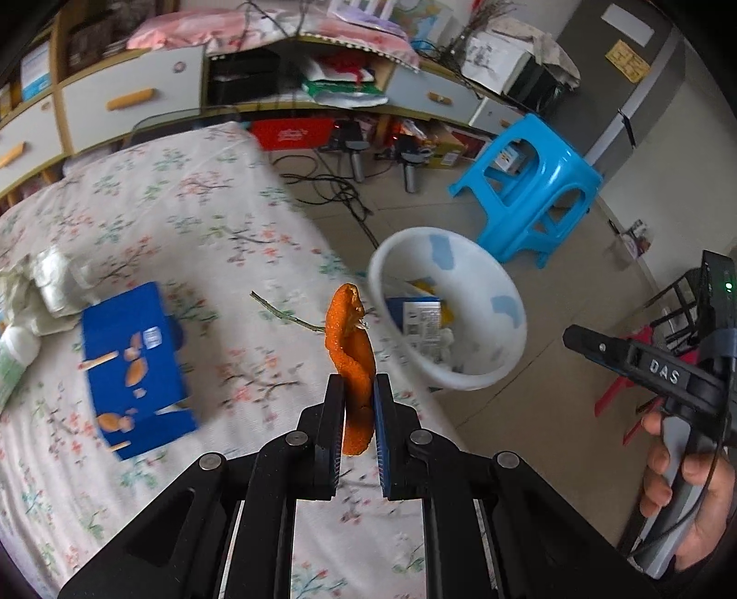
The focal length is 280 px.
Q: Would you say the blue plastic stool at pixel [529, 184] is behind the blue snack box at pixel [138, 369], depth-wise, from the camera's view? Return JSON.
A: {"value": true}
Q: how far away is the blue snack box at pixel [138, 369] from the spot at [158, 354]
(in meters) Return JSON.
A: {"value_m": 0.017}
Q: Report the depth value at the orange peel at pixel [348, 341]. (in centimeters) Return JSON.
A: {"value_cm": 11.5}
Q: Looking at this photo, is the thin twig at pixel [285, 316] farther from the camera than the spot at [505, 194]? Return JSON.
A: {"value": false}
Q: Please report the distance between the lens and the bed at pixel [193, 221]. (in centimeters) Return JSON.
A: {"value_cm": 20.6}
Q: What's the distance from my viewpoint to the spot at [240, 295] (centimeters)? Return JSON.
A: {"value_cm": 19.1}
